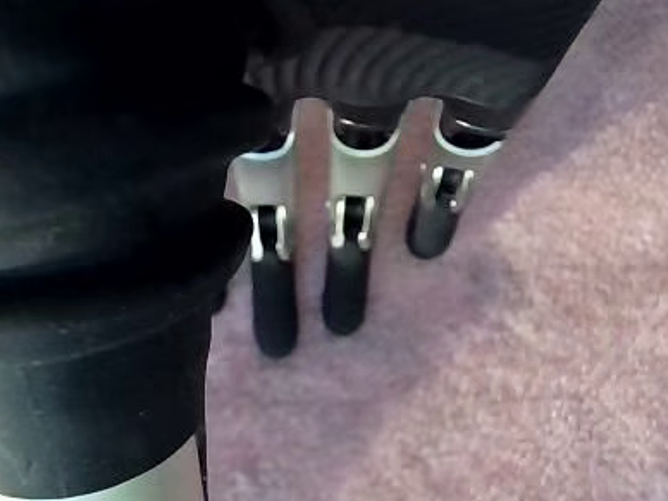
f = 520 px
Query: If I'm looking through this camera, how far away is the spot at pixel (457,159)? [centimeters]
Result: 13.7
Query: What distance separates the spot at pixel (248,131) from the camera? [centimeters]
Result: 6.3
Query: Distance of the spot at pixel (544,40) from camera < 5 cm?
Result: No.
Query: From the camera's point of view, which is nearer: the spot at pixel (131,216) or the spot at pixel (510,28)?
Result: spot at pixel (131,216)
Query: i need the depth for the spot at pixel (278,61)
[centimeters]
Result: 6.9
